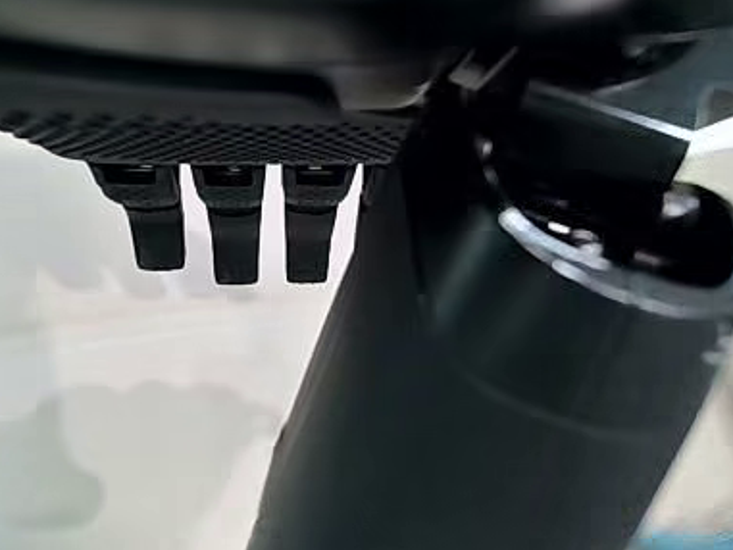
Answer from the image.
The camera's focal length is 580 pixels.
Input: Camera-to-surface at 164,193 range? Reply in plain English.
Output: Close to 0.136m.
Input: Please tell me whether the surface at 97,466 or the surface at 618,137 is farther from the camera. Reply in plain English.
Output: the surface at 97,466
Input: What's the depth of the surface at 139,129 in this frame? Reply in plain English.
Output: About 0.071m from the camera.
Input: Please tell me whether the surface at 543,320 or the surface at 328,337 is farther from the camera. Reply in plain English.
Output: The farther one is the surface at 328,337.
Input: i need the depth for the surface at 653,49
Reply in plain English.
Output: Somewhere near 0.062m.
Input: What's the straight distance from the surface at 328,337 over to the surface at 653,49? Reply in plain English.
Output: Looks like 0.053m.
Input: How far is it from the surface at 97,466 over to the surface at 164,193? Reply in plain English.
Output: They're about 0.165m apart.
